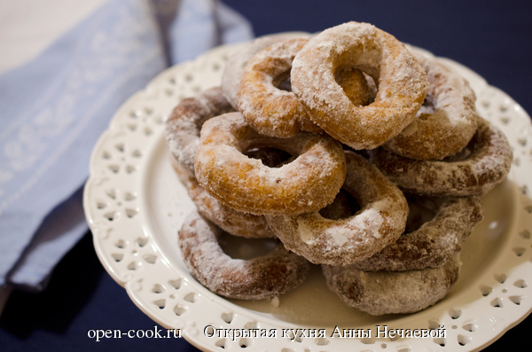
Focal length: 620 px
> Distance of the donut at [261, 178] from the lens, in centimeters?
About 32.0 cm from the camera.
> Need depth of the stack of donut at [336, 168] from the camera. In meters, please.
0.329 m or so.
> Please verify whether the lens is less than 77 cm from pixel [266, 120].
yes
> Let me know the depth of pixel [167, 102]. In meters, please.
0.477 m or so.
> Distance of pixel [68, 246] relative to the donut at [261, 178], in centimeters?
Straight line: 19.0 cm.
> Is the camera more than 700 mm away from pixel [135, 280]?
no
